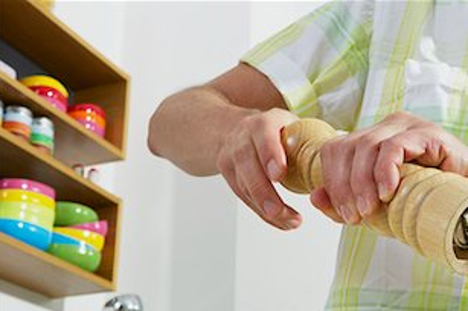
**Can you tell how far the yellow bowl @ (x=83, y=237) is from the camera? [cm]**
325.9 centimeters.

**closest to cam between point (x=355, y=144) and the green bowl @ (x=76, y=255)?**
Point (x=355, y=144).

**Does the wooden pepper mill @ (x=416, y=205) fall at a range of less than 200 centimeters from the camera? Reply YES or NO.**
YES.

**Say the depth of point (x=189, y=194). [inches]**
149.3 inches.

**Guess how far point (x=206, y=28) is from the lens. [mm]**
3903 millimeters.

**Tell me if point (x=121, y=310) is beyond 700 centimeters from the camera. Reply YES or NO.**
NO.

